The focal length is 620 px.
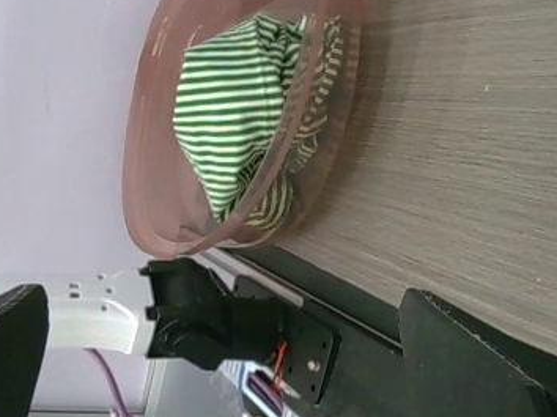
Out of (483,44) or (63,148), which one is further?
(63,148)

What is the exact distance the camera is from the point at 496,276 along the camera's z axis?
0.417m

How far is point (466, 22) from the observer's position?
480 mm

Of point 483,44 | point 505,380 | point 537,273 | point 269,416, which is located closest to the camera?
point 505,380

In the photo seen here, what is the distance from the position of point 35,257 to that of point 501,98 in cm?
61.5

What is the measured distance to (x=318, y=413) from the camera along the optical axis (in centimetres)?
54.4

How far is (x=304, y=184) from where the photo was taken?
52.4 centimetres

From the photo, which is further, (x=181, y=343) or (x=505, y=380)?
(x=181, y=343)

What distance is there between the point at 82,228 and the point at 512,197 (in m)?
0.587

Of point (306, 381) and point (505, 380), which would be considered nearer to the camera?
point (505, 380)

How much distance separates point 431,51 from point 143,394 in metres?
0.644

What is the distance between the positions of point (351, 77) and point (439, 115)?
0.271 ft

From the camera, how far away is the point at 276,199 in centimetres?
52.3

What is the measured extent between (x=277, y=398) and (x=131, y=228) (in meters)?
0.266

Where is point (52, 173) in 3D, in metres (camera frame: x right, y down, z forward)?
(-0.297, -0.046, 0.792)

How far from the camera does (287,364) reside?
23.05 inches

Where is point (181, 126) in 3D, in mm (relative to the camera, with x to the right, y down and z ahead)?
(-85, -71, 538)

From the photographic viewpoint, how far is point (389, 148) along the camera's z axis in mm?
530

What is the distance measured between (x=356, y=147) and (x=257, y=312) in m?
0.179

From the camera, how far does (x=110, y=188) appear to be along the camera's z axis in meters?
0.834

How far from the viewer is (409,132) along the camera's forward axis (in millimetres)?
512

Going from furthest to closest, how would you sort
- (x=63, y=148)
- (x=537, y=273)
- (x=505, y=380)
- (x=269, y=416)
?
(x=63, y=148) → (x=269, y=416) → (x=537, y=273) → (x=505, y=380)

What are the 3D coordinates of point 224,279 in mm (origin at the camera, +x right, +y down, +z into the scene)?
(-67, 87, 749)
